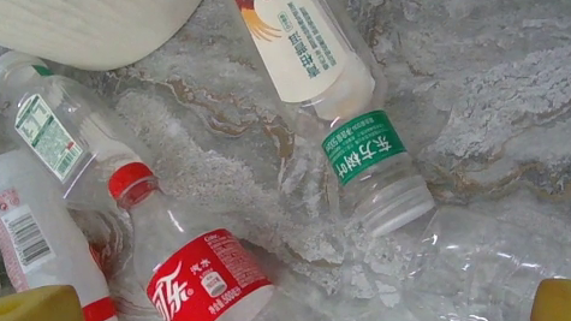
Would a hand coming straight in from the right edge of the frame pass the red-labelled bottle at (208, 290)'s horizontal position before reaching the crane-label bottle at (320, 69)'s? No
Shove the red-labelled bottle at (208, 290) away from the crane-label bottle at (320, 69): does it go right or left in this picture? Left
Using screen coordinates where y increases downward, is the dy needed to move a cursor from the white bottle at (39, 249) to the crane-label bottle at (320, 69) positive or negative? Negative
